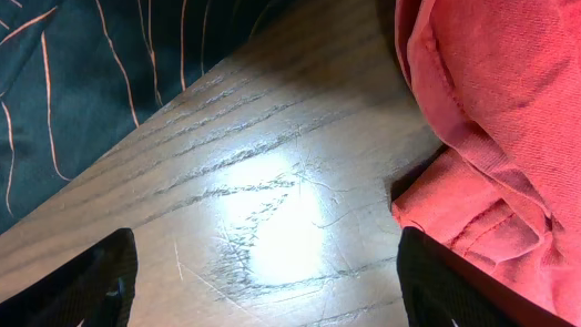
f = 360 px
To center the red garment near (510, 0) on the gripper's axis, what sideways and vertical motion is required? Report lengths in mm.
Right: 74 millimetres, up: 61 millimetres.
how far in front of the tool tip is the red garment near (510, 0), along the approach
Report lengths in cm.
4.2 centimetres.
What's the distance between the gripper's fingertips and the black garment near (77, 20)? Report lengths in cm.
9.9 centimetres.
